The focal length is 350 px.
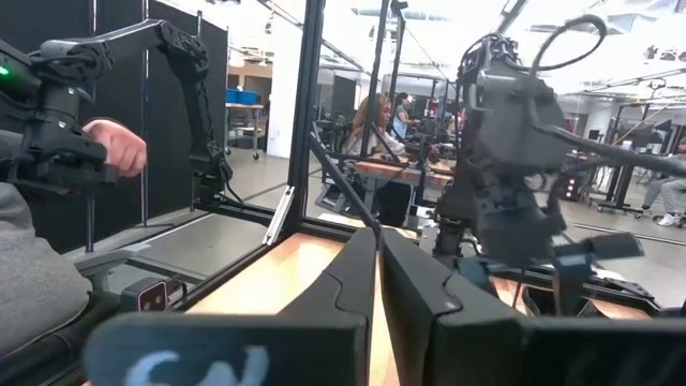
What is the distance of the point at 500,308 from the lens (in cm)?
6.1

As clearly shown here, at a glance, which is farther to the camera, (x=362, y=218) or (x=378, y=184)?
(x=378, y=184)

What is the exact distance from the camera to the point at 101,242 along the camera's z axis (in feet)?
7.759

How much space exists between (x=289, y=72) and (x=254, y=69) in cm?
48.5

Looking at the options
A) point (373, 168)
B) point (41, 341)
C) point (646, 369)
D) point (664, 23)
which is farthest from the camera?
point (664, 23)

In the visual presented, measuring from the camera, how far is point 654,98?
4.095 metres

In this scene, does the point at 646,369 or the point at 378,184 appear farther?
the point at 378,184

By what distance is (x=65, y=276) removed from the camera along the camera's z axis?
41.0 cm

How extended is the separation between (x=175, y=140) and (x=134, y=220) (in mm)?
674

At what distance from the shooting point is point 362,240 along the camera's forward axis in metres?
0.096

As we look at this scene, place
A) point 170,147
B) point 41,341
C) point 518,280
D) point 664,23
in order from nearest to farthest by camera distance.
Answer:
point 41,341 < point 518,280 < point 170,147 < point 664,23

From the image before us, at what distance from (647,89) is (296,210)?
5152 millimetres

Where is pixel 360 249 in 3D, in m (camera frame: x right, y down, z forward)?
(0.005, 0.013, 0.089)

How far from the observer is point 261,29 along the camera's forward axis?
448.3cm

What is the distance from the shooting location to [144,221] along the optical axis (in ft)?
8.685

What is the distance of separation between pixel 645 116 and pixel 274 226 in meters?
5.153

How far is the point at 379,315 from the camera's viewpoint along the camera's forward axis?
526mm

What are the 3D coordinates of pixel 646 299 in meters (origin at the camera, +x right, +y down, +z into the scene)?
(0.539, 0.181, 0.608)

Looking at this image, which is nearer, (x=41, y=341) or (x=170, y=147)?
(x=41, y=341)

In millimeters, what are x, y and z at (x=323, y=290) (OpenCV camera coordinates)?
(-3, 18, 67)

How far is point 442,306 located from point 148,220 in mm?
2983

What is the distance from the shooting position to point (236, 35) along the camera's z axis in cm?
450.6

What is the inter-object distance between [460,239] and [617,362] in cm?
73.3
